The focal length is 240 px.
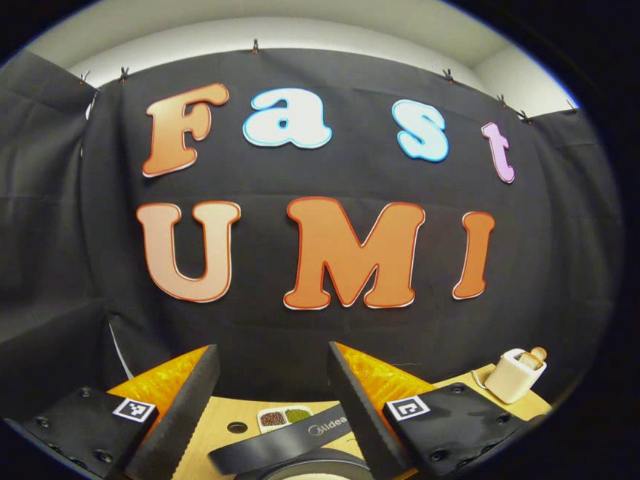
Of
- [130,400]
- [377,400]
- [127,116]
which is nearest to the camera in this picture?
[130,400]

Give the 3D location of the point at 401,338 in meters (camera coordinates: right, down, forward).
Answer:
(0.263, 0.329, 0.629)

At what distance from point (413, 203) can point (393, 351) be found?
0.49 metres

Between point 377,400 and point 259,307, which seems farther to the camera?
point 259,307

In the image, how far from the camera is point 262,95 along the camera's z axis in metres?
0.55

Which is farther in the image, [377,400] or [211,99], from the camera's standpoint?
[211,99]

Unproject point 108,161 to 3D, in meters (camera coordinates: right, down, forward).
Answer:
(-0.672, -0.312, 0.496)

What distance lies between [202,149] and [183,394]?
0.64m

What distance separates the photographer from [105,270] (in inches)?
20.48

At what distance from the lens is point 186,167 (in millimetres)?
530

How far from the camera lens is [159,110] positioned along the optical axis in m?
0.50

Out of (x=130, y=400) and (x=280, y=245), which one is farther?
(x=280, y=245)

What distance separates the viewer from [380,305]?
60.9cm

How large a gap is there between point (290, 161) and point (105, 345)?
908mm

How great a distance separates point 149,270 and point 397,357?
82.6cm

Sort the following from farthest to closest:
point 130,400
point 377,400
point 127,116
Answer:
point 127,116 > point 377,400 > point 130,400

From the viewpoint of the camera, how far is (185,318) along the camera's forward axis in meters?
0.57

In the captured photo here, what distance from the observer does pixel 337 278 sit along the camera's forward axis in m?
0.59

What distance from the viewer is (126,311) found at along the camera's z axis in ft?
1.86

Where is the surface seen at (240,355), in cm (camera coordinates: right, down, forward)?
(-21.8, 39.1, 59.2)

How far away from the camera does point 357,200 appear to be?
22.96 inches

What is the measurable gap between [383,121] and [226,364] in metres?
0.95

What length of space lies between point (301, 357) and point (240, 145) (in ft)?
2.26
